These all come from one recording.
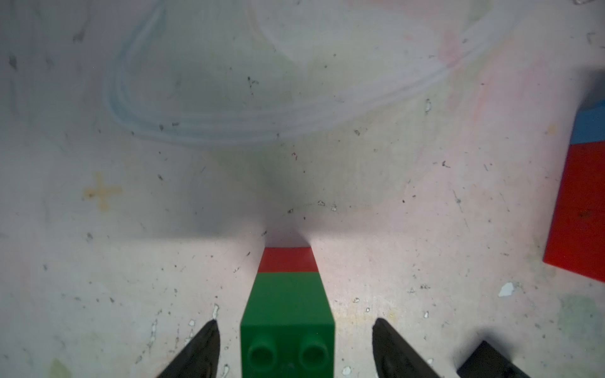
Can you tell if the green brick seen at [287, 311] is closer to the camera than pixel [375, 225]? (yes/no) yes
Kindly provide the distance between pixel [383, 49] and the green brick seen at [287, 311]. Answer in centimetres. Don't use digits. fifteen centimetres
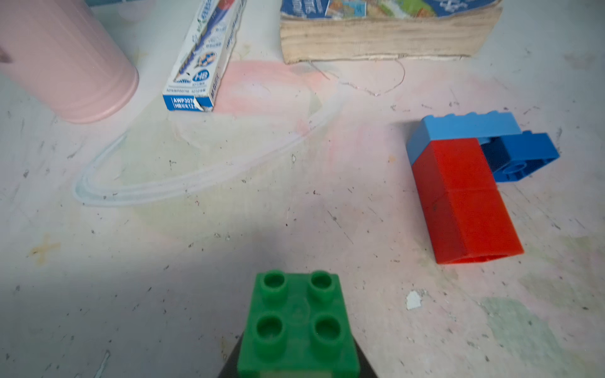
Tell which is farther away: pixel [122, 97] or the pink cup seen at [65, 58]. pixel [122, 97]
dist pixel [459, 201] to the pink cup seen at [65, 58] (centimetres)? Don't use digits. thirty-two centimetres
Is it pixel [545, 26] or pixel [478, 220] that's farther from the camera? pixel [545, 26]
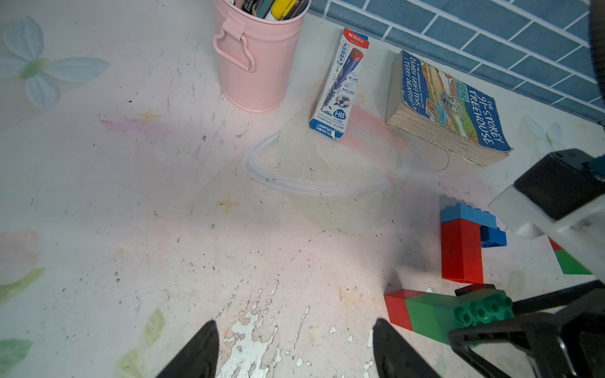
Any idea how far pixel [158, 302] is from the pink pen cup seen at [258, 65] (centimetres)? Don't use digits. twenty-five centimetres
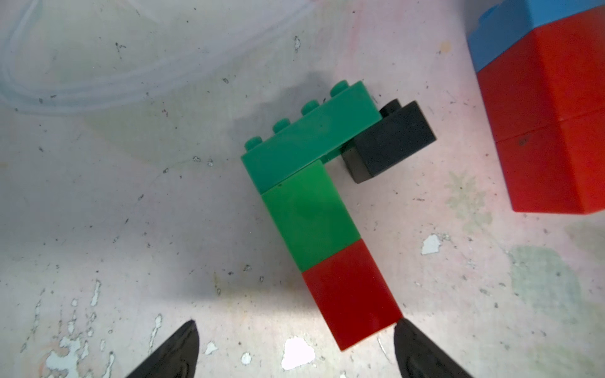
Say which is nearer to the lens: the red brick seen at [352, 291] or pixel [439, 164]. the red brick seen at [352, 291]
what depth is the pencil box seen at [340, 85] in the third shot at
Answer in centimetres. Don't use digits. thirty-two centimetres
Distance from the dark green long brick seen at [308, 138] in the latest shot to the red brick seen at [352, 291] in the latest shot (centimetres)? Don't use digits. six centimetres
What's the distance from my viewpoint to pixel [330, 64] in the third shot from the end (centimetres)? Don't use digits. twenty-three centimetres
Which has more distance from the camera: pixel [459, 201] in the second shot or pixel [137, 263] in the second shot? pixel [137, 263] in the second shot
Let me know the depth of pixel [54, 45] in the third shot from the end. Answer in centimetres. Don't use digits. seventeen centimetres
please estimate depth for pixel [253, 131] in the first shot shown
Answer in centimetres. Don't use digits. thirteen centimetres
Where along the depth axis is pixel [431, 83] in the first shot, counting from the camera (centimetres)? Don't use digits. thirteen centimetres
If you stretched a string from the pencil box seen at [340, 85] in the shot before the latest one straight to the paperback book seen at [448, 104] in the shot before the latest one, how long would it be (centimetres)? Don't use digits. nineteen centimetres
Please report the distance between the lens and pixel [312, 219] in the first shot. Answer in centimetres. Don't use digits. fourteen centimetres
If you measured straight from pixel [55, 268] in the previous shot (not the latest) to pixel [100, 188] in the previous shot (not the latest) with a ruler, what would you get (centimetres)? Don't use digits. eight centimetres
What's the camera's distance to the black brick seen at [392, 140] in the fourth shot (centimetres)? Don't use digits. nine centimetres
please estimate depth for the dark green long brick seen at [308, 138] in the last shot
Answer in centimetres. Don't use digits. nine centimetres
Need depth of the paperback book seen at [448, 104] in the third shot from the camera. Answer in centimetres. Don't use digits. thirty-five centimetres
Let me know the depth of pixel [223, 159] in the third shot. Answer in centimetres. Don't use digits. twenty-seven centimetres
